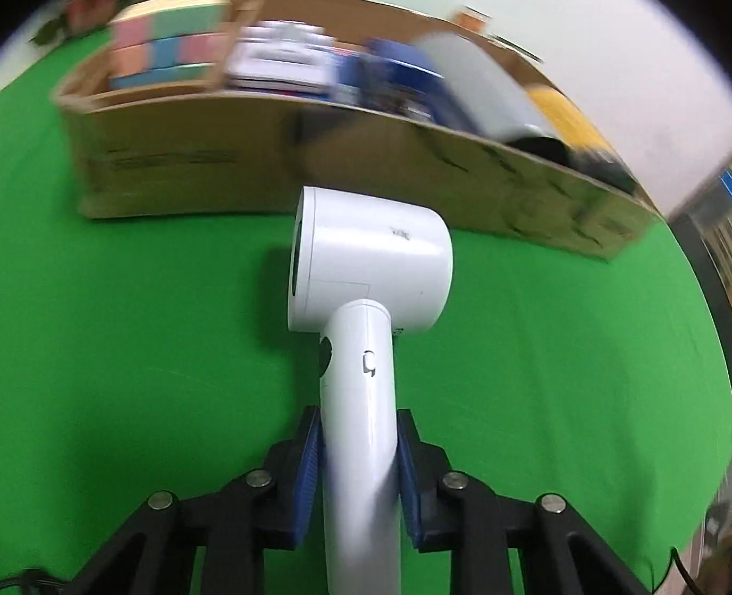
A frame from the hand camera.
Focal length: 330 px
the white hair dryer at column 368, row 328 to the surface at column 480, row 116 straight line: 5.4 inches.
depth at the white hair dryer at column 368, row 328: 4.3 inches.
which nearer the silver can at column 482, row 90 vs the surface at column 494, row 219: The silver can at column 482, row 90.
